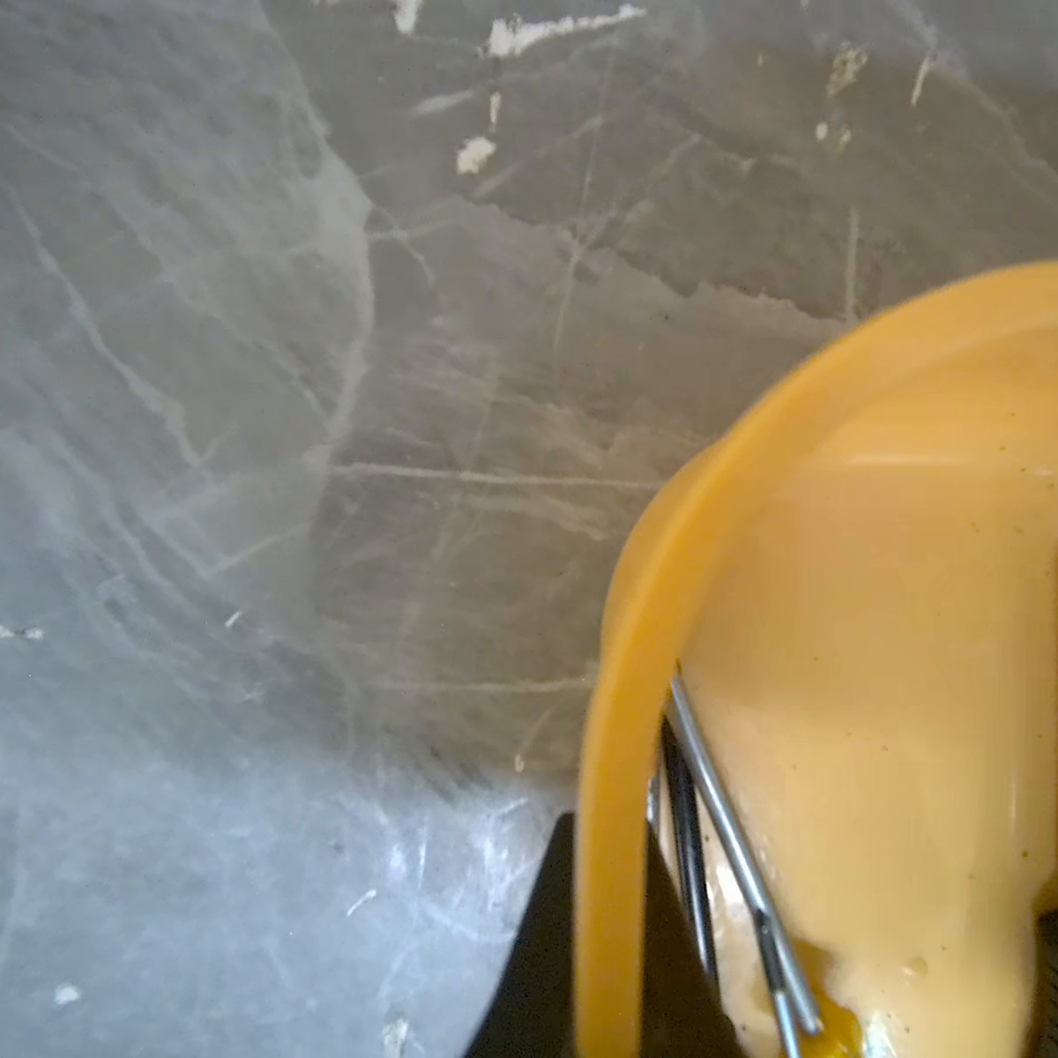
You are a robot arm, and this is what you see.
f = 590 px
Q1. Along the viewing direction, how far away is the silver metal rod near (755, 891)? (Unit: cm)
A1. Around 11.4 cm.

